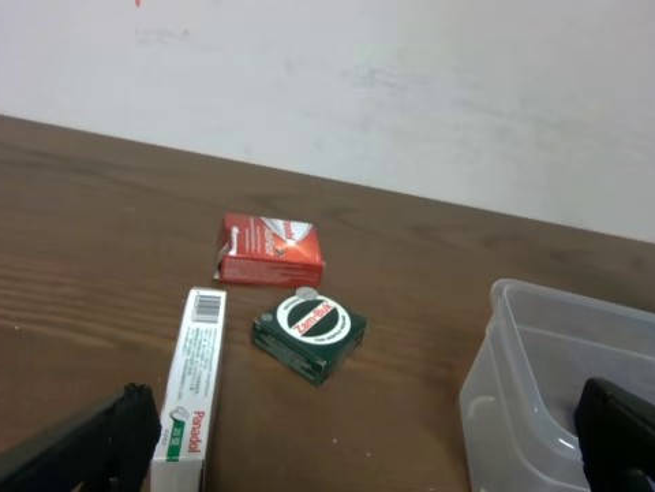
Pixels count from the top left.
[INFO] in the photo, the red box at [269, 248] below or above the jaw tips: above
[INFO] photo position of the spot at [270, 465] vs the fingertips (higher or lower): lower
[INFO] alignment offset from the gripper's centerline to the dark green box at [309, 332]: left 3.4 cm, then down 12.3 cm
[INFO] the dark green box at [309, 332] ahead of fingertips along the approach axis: 18.9 cm
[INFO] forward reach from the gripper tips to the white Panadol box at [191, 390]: 10.0 cm
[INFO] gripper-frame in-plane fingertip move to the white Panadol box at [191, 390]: left 8.4 cm, then down 9.2 cm
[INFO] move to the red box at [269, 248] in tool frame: left 7.6 cm, then down 9.7 cm, then forward 27.5 cm
